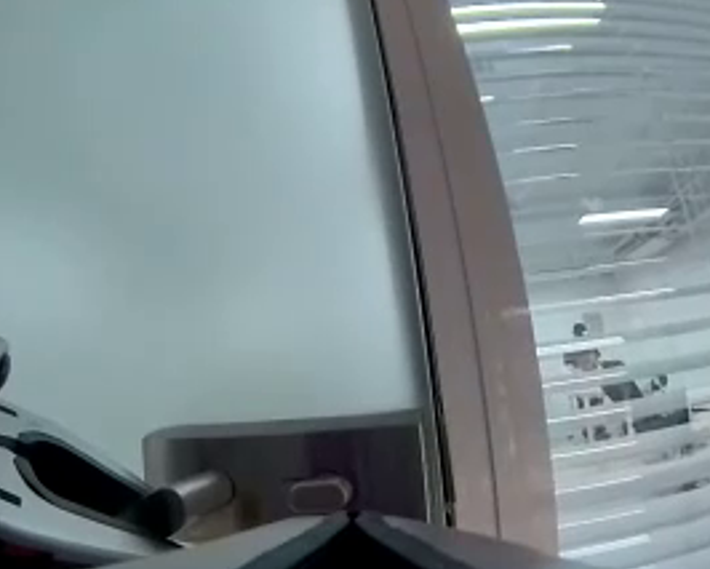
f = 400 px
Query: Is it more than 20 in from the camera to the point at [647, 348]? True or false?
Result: False.
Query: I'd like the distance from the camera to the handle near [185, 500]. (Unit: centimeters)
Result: I'd estimate 16.8 cm.
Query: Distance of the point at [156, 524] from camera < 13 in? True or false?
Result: True.
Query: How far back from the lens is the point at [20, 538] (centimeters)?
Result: It's 9.7 cm away.
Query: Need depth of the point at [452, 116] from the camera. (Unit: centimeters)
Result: 25.8 cm or so.
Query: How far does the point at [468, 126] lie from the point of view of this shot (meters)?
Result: Approximately 0.254 m.
